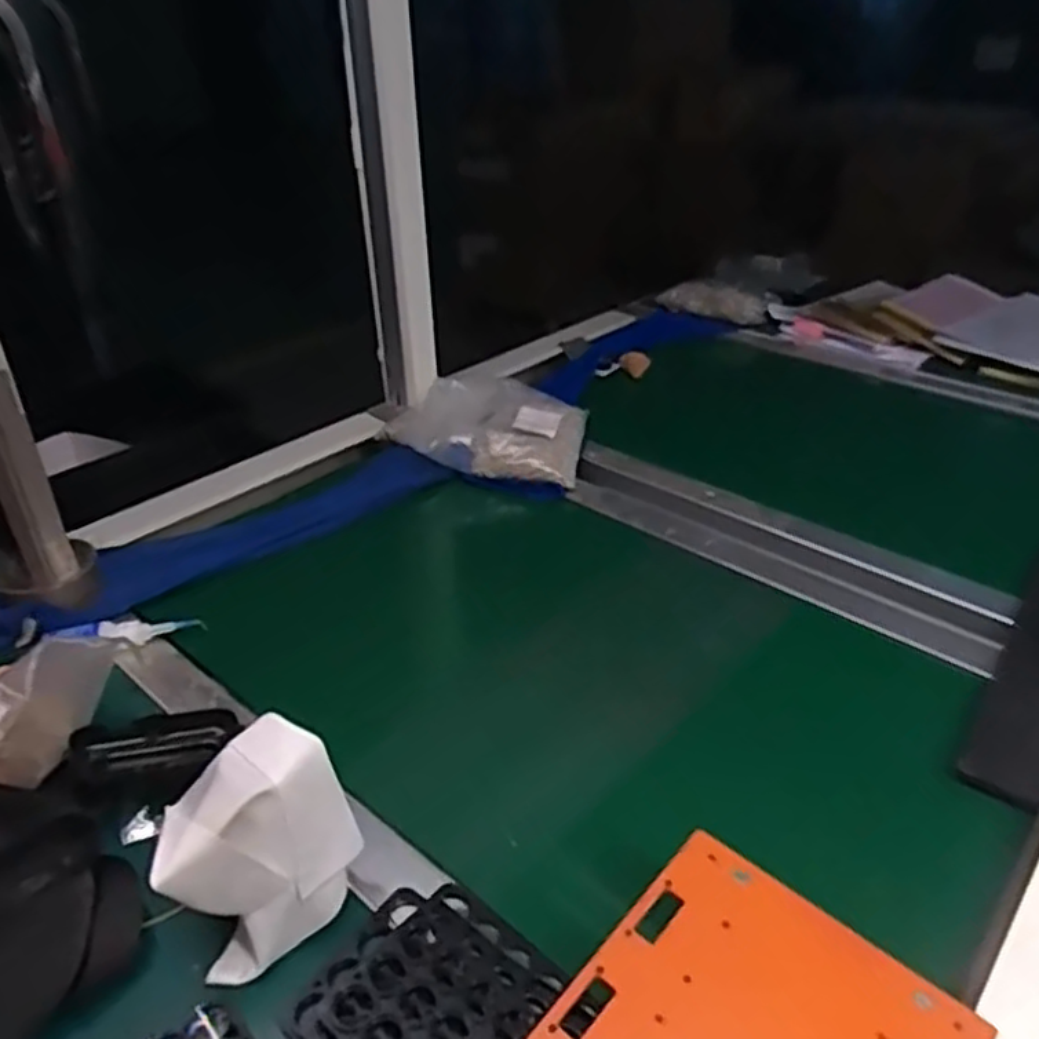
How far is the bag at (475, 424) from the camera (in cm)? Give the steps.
Opposite edges: (388, 423), (579, 458)
Actual size ~ 23.2 cm
Size in pixels = sqrt((579 - 388)**2 + (458 - 423)**2) = 194 px
Focal length ~ 860 px
Distance from the camera = focal length * actual size / size in pixels = 860 * 23.2 / 194 = 102.8 cm
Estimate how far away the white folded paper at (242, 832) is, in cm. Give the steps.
Opposite edges: (151, 889), (327, 754)
Actual size ~ 12.4 cm
Size in pixels = sqrt((327 - 151)**2 + (889 - 754)**2) = 222 px
Distance from the camera = focal length * actual size / size in pixels = 860 * 12.4 / 222 = 48.0 cm
